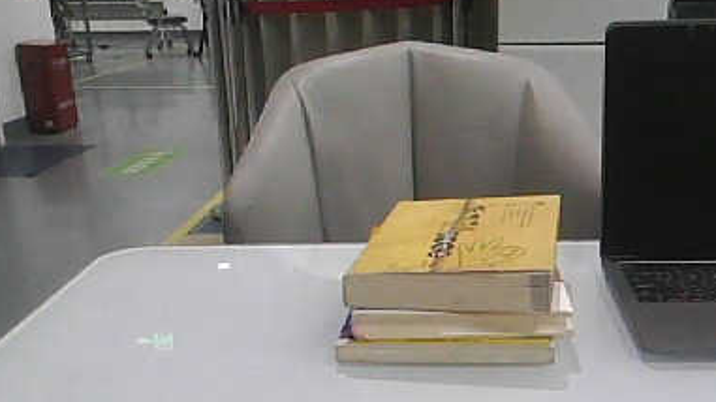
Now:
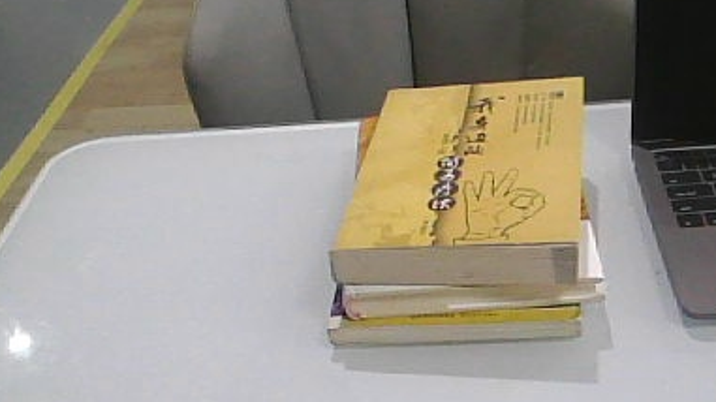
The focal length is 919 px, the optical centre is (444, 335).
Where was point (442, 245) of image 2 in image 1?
[438, 272]
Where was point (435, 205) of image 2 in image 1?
[433, 254]
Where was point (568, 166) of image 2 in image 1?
[545, 235]
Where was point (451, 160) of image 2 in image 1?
[449, 233]
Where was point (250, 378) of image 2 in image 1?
[264, 380]
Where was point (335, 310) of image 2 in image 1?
[343, 335]
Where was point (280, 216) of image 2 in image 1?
[298, 293]
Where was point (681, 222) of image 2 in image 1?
[640, 300]
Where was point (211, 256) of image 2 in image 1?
[235, 313]
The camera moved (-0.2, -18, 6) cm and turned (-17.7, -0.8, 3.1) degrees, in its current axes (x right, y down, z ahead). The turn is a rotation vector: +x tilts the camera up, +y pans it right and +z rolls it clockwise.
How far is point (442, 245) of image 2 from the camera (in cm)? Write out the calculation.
Same point in image 1: (438, 272)
Lens distortion: small
Without the rotation = (438, 272) rotated by (17.7, 0.8, -3.1) degrees = (439, -29)
Disparity in y = -29 - 245 = -274 px
Pixels from centre = -29 - 335 = -364 px
Depth = (focal length × move down - pixels from centre × move ahead) / disparity = (919 × (-18) - (-364) × 6) / (-274) = (-16542 - (-2184)) / (-274) = -14358 / (-274) = 52.4 cm
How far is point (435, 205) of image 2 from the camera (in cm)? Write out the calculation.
Same point in image 1: (433, 254)
Lens distortion: small
Without the rotation = (433, 254) rotated by (17.7, 0.8, -3.1) degrees = (433, -50)
Disparity in y = -50 - 205 = -255 px
Pixels from centre = -50 - 335 = -385 px
Depth = (focal length × move down - pixels from centre × move ahead) / disparity = (919 × (-18) - (-385) × 6) / (-255) = (-16542 - (-2310)) / (-255) = -14232 / (-255) = 55.8 cm
